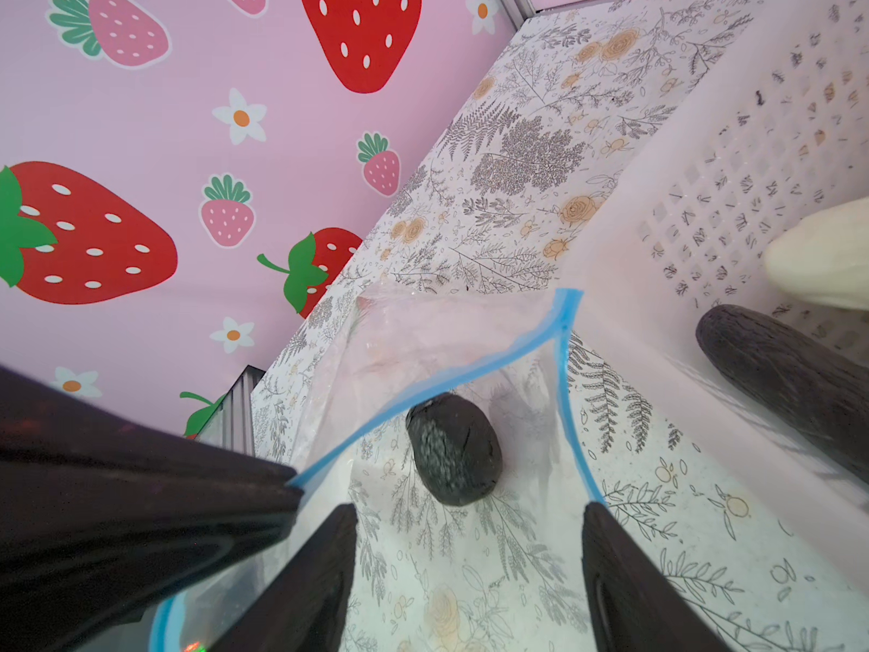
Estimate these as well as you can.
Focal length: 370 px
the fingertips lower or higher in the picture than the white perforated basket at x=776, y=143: lower
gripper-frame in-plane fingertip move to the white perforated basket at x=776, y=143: 14.8 centimeters to the right, then 7.8 centimeters up
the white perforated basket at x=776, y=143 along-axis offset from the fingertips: 12.6 centimeters
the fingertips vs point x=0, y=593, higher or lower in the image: higher
